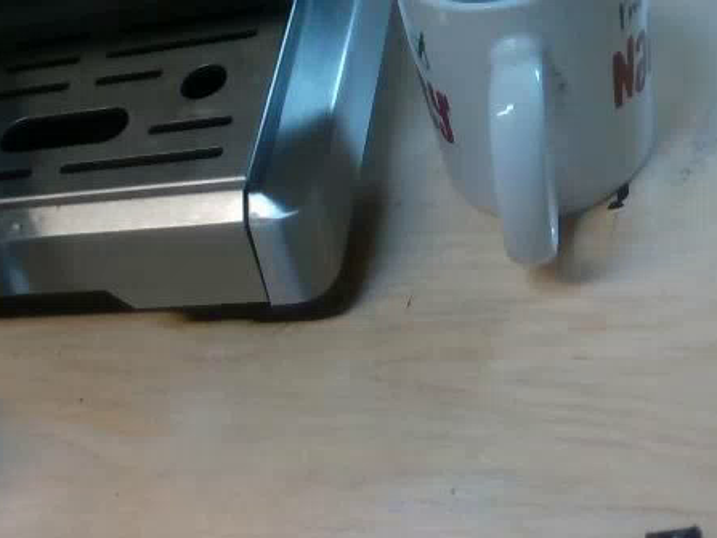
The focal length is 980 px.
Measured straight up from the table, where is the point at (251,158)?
57 millimeters
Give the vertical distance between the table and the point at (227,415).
0 millimeters
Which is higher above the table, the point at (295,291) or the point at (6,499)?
the point at (295,291)
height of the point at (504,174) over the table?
66 millimeters
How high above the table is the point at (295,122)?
54 millimeters
